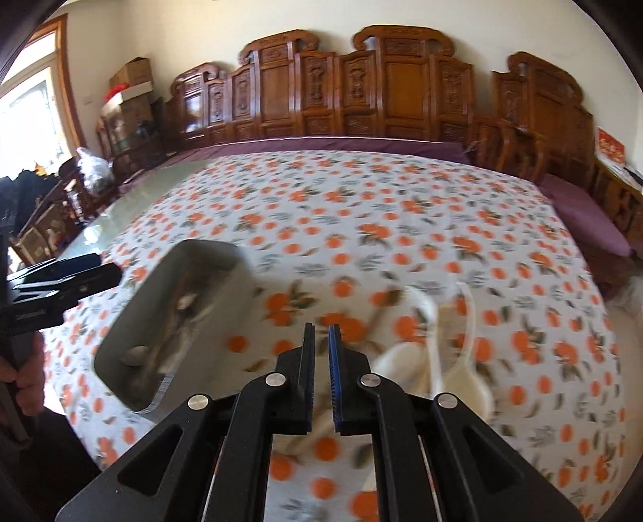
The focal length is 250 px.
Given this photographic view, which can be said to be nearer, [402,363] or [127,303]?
[402,363]

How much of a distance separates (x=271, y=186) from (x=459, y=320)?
431mm

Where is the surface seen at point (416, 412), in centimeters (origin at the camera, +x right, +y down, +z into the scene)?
(3.1, 4.6, 6.6)

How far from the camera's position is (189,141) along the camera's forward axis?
58.23 inches

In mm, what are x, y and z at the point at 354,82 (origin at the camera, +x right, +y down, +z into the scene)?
(173, -952, 971)

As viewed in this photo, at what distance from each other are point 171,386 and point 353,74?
1373 mm

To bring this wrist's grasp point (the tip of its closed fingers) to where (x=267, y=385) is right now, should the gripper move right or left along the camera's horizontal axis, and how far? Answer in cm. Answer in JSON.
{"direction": "left", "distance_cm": 1.8}

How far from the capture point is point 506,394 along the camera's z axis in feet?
0.523

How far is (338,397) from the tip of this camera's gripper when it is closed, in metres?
0.056

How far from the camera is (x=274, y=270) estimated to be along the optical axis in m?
0.309

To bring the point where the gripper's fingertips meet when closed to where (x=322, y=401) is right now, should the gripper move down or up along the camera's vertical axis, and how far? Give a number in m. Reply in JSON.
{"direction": "down", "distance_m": 0.074}

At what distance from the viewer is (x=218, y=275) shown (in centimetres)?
30.7

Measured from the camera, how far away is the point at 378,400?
0.221 ft

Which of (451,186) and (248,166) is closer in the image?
(451,186)

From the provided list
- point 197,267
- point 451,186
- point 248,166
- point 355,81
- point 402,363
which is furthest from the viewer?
point 355,81

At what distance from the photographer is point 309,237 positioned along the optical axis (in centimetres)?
34.9

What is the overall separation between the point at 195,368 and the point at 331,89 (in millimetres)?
1336

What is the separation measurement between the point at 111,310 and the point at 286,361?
1.215ft

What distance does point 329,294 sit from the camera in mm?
271

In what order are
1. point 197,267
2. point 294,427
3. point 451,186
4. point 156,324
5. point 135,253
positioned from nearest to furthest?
point 294,427 < point 156,324 < point 197,267 < point 135,253 < point 451,186

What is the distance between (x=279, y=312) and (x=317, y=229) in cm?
15.1

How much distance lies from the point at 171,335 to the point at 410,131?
124.1 cm

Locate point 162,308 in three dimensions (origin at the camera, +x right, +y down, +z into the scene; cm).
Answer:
(-20.4, 4.9, 27.1)

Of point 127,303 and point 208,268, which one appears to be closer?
point 127,303

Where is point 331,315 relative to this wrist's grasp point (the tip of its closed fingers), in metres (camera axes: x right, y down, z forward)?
(0.011, 0.009, 0.122)

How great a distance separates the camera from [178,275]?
11.57 inches

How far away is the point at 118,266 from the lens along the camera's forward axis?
143mm
